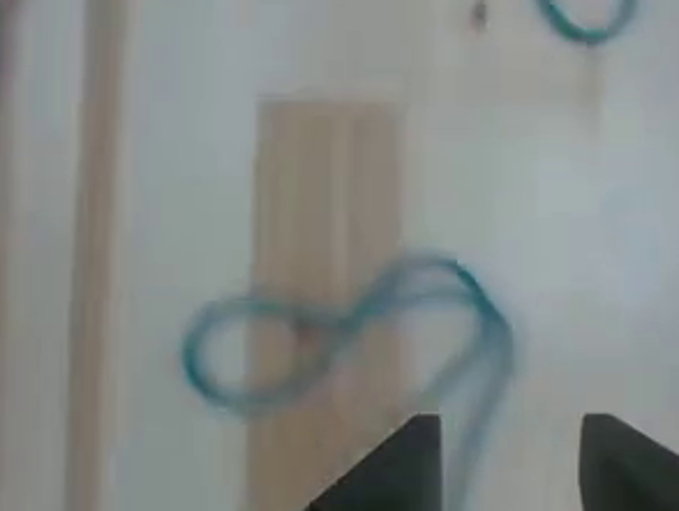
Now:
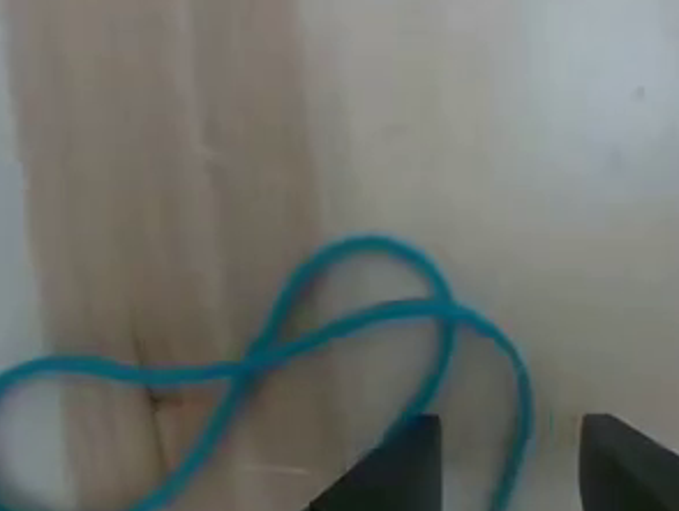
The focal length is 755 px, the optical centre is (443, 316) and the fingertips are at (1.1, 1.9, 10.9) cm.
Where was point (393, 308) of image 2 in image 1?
[442, 292]
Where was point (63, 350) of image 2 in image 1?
[254, 298]
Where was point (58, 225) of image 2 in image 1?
[265, 228]
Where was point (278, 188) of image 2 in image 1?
[384, 221]
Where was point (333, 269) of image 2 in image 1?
[413, 271]
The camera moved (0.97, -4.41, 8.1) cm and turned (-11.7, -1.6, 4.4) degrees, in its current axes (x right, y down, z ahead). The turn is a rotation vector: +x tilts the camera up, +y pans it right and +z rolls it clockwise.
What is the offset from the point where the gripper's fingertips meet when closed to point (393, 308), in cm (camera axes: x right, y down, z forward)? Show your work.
Match in image 1: (442, 292)
Lens distortion: small
Corrected for the turn = (442, 292) rotated by (11.7, 1.6, -4.4) degrees = (455, 134)
Shift in y = 134 - 308 = -174 px
Pixels from centre = 134 - 316 = -182 px
Depth = (focal length · move down - pixels from centre · move ahead) / shift = (755 · (-4.41) - (-182) · 8.1) / (-174) = (-3329.55 - (-1474.2)) / (-174) = -1855.35 / (-174) = 10.7 cm
Right of the camera = (x - centre x) · depth / focal length = (393 - 443) · 10.7 / 755 = -0.7 cm
Down from the camera = (y - centre y) · depth / focal length = (308 - 316) · 10.7 / 755 = -0.1 cm
Offset = (right, down, depth) - fingertips = (-0.7, -0.1, 10.7) - (1.1, 1.9, 10.9) = (-1.8, -2.0, -0.2) cm
If I closed now, would that point be between the fingertips? no
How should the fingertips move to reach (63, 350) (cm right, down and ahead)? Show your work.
Match in image 1: (254, 298)
Lens distortion: small
Corrected for the turn = (254, 298) rotated by (11.7, 1.6, -4.4) degrees = (265, 156)
Shift in x = 265 - 63 = 202 px
Pixels from centre = 265 - 443 = -178 px
Depth = (focal length · move right - pixels from centre · move ahead) / shift = (755 · 0.97 - (-178) · 8.1) / 202 = (732.35 - (-1441.8)) / 202 = 2174.15 / 202 = 10.8 cm
Right of the camera = (x - centre x) · depth / focal length = (63 - 443) · 10.8 / 755 = -5.4 cm
Down from the camera = (y - centre y) · depth / focal length = (350 - 316) · 10.8 / 755 = 0.5 cm
Offset = (right, down, depth) - fingertips = (-5.4, 0.5, 10.8) - (1.1, 1.9, 10.9) = (-6.5, -1.4, -0.1) cm
If I closed now, would that point be between the fingertips? no
